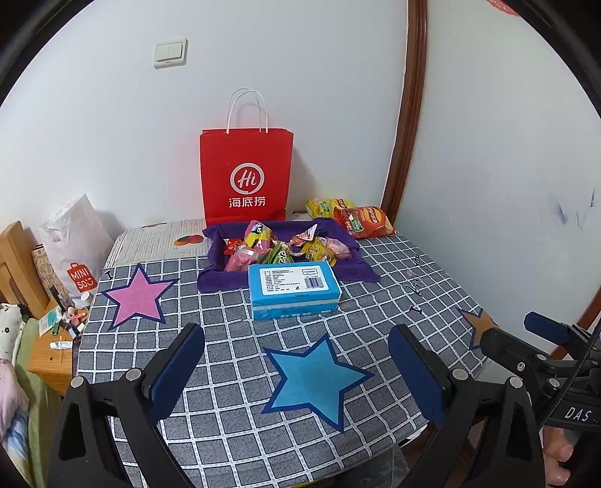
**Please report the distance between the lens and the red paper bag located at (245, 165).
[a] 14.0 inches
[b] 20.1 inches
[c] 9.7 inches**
[b]

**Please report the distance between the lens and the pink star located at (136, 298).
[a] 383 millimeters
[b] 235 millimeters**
[a]

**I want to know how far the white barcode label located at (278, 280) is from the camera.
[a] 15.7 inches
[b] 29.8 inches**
[a]

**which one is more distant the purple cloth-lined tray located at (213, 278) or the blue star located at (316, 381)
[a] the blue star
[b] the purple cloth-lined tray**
[b]

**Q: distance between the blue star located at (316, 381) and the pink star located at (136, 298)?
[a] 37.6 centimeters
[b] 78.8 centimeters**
[a]

